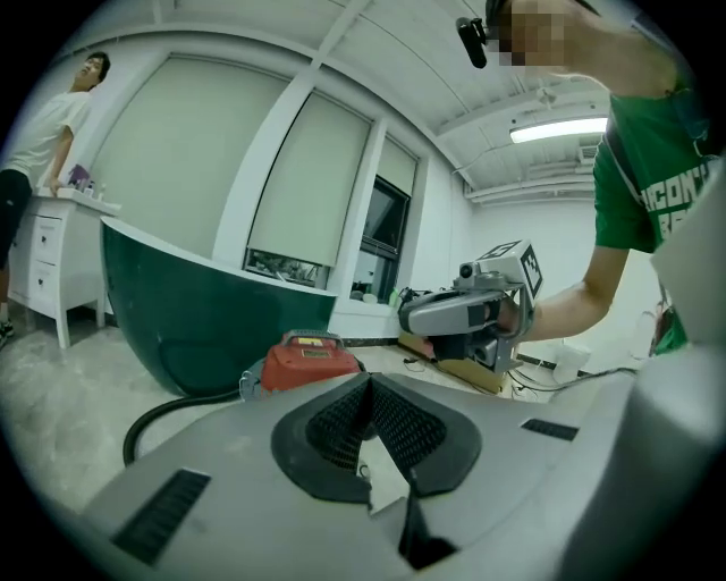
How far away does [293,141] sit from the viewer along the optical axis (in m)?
1.194

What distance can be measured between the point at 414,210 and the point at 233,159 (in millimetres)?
1984

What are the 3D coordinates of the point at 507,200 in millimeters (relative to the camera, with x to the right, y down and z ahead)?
(2353, -1489, 2206)

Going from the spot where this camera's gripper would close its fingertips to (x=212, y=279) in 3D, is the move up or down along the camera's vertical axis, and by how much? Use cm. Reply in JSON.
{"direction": "up", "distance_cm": 8.3}

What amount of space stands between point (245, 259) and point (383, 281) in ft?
5.027

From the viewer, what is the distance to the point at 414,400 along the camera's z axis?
0.072 meters

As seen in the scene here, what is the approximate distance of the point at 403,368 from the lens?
4.323ft

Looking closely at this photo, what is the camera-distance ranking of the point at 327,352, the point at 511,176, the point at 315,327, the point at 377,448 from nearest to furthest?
the point at 327,352 < the point at 377,448 < the point at 315,327 < the point at 511,176

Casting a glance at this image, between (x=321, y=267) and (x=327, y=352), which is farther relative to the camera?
(x=321, y=267)

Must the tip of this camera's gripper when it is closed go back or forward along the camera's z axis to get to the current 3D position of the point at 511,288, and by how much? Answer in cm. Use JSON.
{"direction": "forward", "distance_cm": 3.6}

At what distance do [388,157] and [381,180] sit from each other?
0.362m

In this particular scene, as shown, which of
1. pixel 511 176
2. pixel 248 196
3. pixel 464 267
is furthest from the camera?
pixel 511 176

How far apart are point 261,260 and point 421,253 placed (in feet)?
5.588

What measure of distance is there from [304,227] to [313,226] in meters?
0.084

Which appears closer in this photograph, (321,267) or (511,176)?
(321,267)

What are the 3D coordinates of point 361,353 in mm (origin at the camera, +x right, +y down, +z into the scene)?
(-52, 587, 1500)

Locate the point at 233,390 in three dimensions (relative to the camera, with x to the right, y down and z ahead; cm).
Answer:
(-56.2, 42.9, 54.9)

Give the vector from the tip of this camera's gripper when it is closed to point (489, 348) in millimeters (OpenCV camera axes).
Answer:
(132, 15, 56)

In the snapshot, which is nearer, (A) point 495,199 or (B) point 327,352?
(B) point 327,352

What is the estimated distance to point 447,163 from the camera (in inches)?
84.76

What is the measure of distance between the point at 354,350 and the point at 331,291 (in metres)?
0.595

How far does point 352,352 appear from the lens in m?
1.473

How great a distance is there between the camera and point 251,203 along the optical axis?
3.286ft

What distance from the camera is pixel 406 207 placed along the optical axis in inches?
83.32

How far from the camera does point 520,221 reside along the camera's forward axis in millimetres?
2109

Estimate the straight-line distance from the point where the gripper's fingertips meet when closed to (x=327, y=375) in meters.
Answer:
0.233

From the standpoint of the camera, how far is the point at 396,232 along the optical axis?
2104mm
